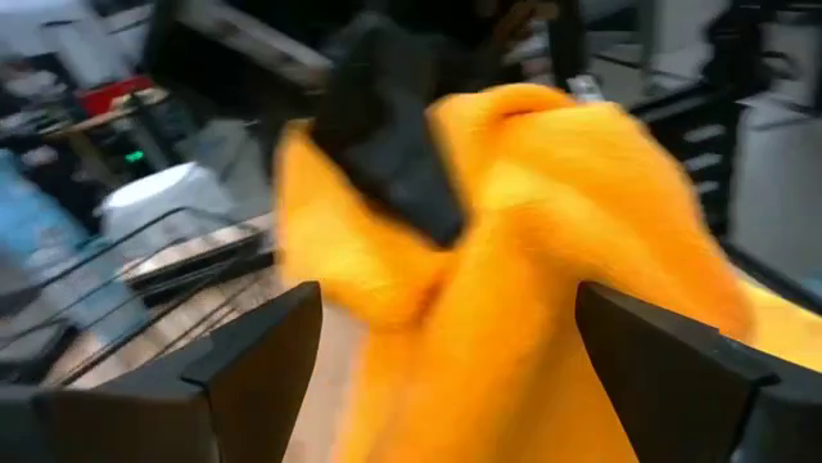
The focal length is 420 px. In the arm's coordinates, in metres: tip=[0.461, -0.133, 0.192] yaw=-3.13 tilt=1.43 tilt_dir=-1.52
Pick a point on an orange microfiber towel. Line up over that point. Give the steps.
Orange microfiber towel: at (478, 387)
Going straight down, the gripper lands at: (452, 308)
Gap right in the image ≈ 0.002 m
Gap up in the image ≈ -0.017 m
Image right, in the arm's axes = (cos(yaw), sin(yaw)) = (cos(-3.13), sin(-3.13)) = (-1.000, -0.012)
Image up, in the arm's axes = (-sin(yaw), cos(yaw)) = (0.012, -1.000)
Move = gap right × image right + gap up × image up = 0.002 × (-1.000, -0.012) + (-0.017) × (0.012, -1.000) = (-0.002, 0.017) m
Target = tip + move = (0.461, -0.133) + (-0.002, 0.017) = (0.459, -0.116) m
Distance to move = √((-0.002)² + 0.017²) = 0.017 m
Lined up already (within 0.02 m)? 0.017 < 0.02, so yes
